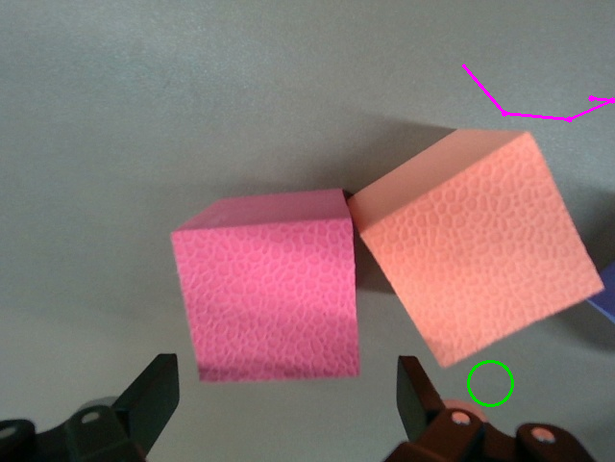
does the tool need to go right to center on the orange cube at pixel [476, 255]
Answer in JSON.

{"value": true}

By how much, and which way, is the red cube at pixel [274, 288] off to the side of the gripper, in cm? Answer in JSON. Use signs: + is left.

{"left_cm": 0.2}

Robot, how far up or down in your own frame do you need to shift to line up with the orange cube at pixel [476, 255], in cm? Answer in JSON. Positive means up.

{"up_cm": 5.9}

